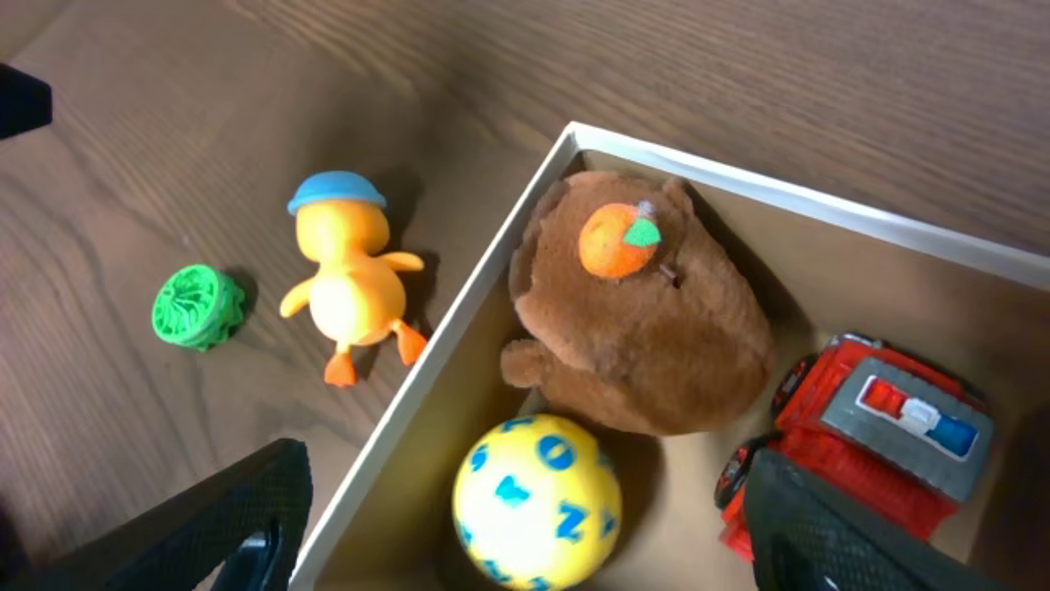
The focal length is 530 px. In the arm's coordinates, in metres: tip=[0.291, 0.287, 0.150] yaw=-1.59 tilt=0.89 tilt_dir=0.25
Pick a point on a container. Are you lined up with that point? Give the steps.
Container: at (850, 268)
Where the gripper would land, going straight down: (617, 512)
Gap right in the picture ≈ 0.087 m
Gap up in the picture ≈ 0.075 m
Picture right, in the arm's axes = (cos(yaw), sin(yaw)) = (cos(-1.59), sin(-1.59)) = (-0.019, -1.000)
Picture up, in the arm's axes = (-sin(yaw), cos(yaw)) = (1.000, -0.019)
Move = gap right × picture right + gap up × picture up = 0.087 × (-0.019, -1.000) + 0.075 × (1.000, -0.019) = (0.073, -0.088) m
New position = tip + move = (0.291, 0.287) + (0.073, -0.088) = (0.364, 0.199) m
Length of the move = √(0.073² + (-0.088)²) = 0.114 m
Lined up (within 0.02 m)? 0.114 ≥ 0.02, so no
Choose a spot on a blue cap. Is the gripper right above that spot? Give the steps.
Blue cap: at (333, 186)
Where the gripper would land, going straight down: (617, 512)
Gap right in the picture ≈ -0.143 m
Gap up in the picture ≈ 0.166 m
Picture right, in the arm's axes = (cos(yaw), sin(yaw)) = (cos(-1.59), sin(-1.59)) = (-0.019, -1.000)
Picture up, in the arm's axes = (-sin(yaw), cos(yaw)) = (1.000, -0.019)
Move = gap right × picture right + gap up × picture up = -0.143 × (-0.019, -1.000) + 0.166 × (1.000, -0.019) = (0.169, 0.140) m
New position = tip + move = (0.291, 0.287) + (0.169, 0.140) = (0.460, 0.427) m
Length of the move = √(0.169² + 0.140²) = 0.219 m
Lined up (within 0.02 m)? 0.219 ≥ 0.02, so no
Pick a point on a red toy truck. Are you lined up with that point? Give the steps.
Red toy truck: at (880, 419)
Where the gripper would land, going straight down: (617, 512)
Gap right in the picture ≈ 0.086 m
Gap up in the picture ≈ 0.026 m
Picture right, in the arm's axes = (cos(yaw), sin(yaw)) = (cos(-1.59), sin(-1.59)) = (-0.019, -1.000)
Picture up, in the arm's axes = (-sin(yaw), cos(yaw)) = (1.000, -0.019)
Move = gap right × picture right + gap up × picture up = 0.086 × (-0.019, -1.000) + 0.026 × (1.000, -0.019) = (0.024, -0.086) m
New position = tip + move = (0.291, 0.287) + (0.024, -0.086) = (0.315, 0.201) m
Length of the move = √(0.024² + (-0.086)²) = 0.089 m
Lined up (within 0.02 m)? 0.089 ≥ 0.02, so no
